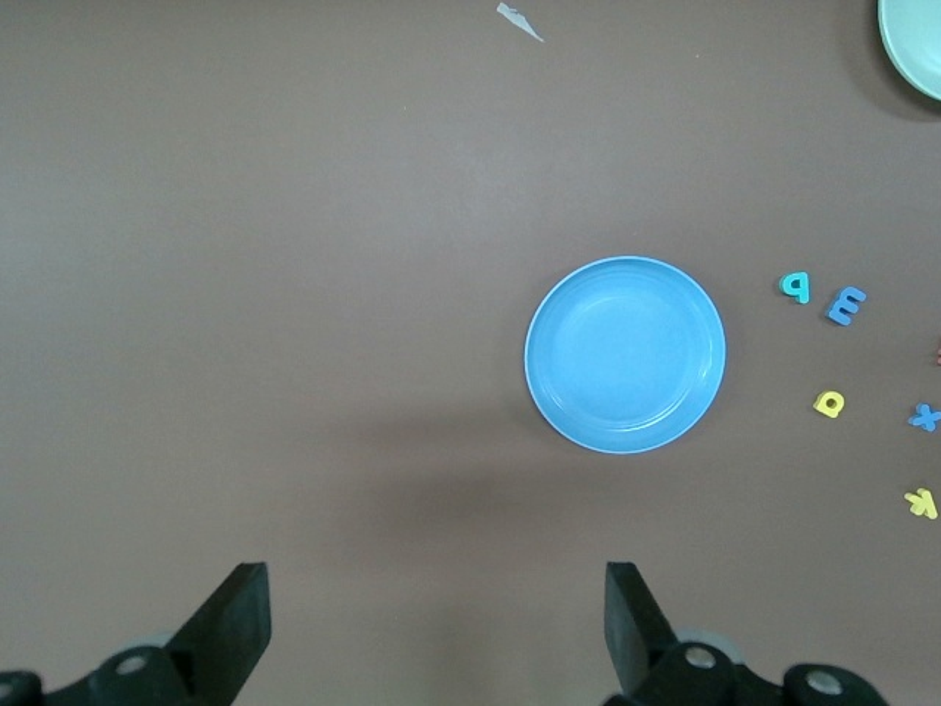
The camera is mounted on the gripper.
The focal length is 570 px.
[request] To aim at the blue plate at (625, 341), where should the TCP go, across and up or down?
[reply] right: 16.1 cm, up: 4.4 cm
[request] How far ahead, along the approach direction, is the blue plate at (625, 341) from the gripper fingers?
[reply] roughly 41.6 cm
